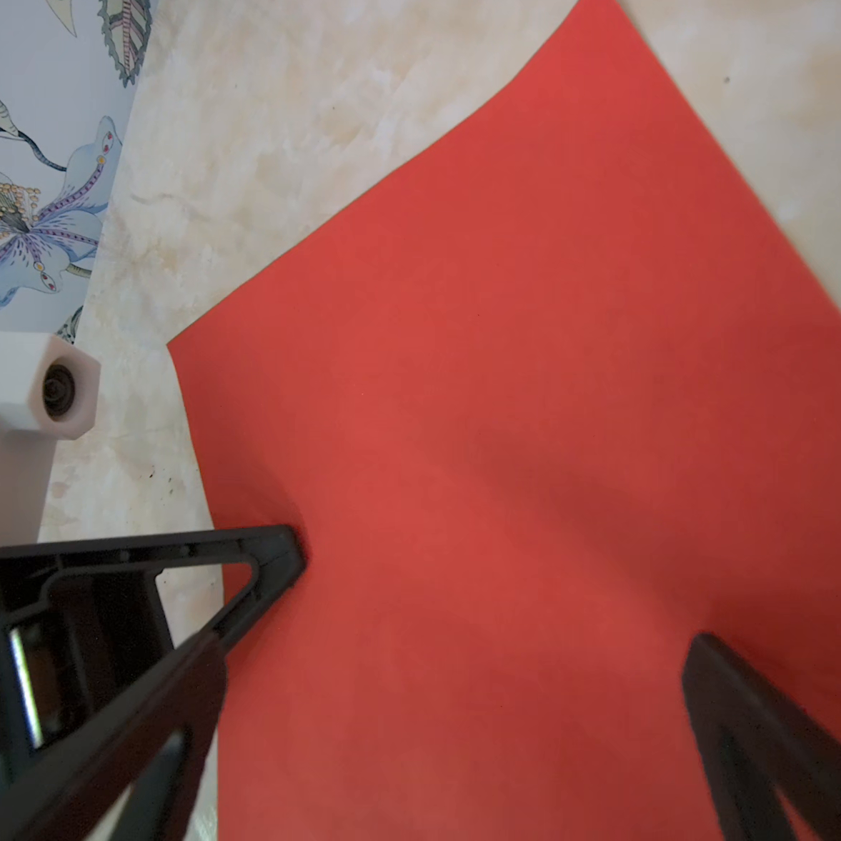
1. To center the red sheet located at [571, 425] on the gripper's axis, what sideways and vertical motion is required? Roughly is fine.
The move is 27 mm right and 32 mm up.
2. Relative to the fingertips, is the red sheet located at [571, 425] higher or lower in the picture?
The red sheet located at [571, 425] is higher in the picture.
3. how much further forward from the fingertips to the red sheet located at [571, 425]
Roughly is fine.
About 37 mm along the axis.
